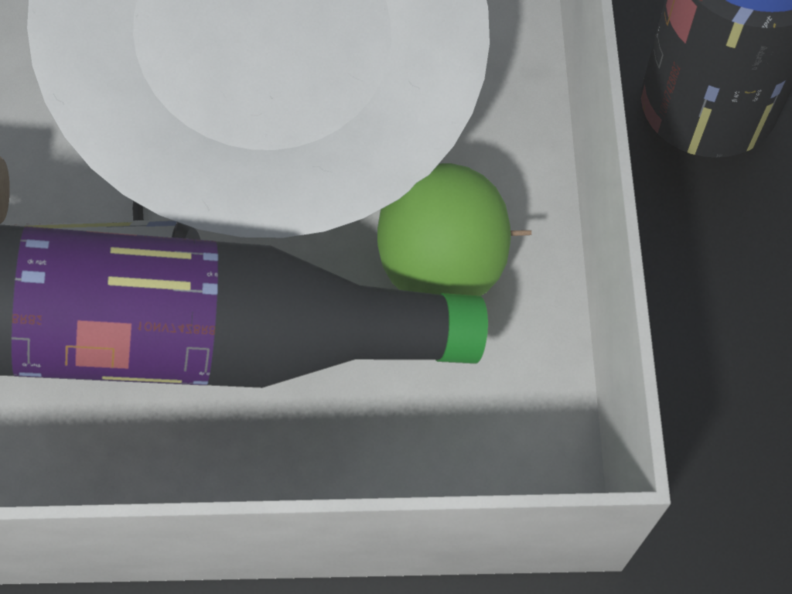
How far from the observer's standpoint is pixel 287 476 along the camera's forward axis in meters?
0.518

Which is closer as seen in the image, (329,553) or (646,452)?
(646,452)

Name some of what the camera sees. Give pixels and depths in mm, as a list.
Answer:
- bottle (206,312): 434 mm

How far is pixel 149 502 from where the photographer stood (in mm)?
515

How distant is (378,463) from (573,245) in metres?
0.148

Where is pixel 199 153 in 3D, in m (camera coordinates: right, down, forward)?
(-0.089, -0.065, 0.507)

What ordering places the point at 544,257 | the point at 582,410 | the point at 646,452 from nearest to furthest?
the point at 646,452 < the point at 582,410 < the point at 544,257

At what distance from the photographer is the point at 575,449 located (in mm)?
517

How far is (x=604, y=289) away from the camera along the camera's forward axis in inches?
19.44

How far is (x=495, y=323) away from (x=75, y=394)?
20.6 cm

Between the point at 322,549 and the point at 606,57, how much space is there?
234 millimetres

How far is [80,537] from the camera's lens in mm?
422

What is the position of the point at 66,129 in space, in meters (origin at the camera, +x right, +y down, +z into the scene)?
(-0.146, -0.074, 0.494)

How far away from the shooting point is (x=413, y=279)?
0.507 m

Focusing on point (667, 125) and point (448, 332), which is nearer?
point (448, 332)

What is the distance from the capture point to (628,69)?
60.9 centimetres

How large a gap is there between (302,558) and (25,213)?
0.247 metres

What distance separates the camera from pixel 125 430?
530 millimetres
